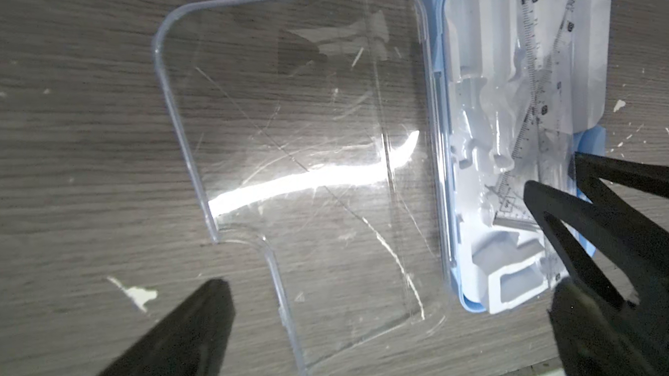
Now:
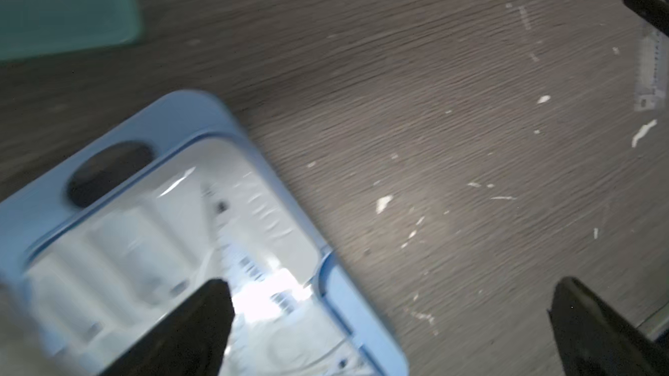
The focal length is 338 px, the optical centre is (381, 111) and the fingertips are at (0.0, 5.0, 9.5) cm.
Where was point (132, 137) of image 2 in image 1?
out of view
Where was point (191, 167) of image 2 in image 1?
out of view
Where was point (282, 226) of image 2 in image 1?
[588, 77]
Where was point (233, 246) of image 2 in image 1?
[560, 67]
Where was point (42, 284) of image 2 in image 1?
[449, 4]
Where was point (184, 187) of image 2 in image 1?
out of view
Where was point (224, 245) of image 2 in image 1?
[556, 61]
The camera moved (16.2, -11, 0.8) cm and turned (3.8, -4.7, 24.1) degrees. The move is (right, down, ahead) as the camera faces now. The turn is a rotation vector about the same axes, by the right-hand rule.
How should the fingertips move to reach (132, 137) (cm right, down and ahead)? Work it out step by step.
In image 1: out of view, so can't triangulate
Depth by eye ≈ 14.5 cm
Right of the camera = (x - centre x) × depth / focal length = (132 - 381) × 14.5 / 338 = -10.7 cm
Down from the camera = (y - centre y) × depth / focal length = (137 - 111) × 14.5 / 338 = 1.1 cm
Offset = (right, down, depth) - fingertips = (-10.7, 1.1, 14.5) - (0.0, 5.0, 9.5) = (-10.7, -3.9, 5.0) cm
If I closed now, would that point be between the fingertips? no
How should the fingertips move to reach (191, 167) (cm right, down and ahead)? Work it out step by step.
In image 1: out of view, so can't triangulate
Depth by eye ≈ 15.1 cm
Right of the camera = (x - centre x) × depth / focal length = (191 - 381) × 15.1 / 338 = -8.5 cm
Down from the camera = (y - centre y) × depth / focal length = (167 - 111) × 15.1 / 338 = 2.5 cm
Offset = (right, down, depth) - fingertips = (-8.5, 2.5, 15.1) - (0.0, 5.0, 9.5) = (-8.5, -2.5, 5.6) cm
If I closed now, would that point be between the fingertips? no
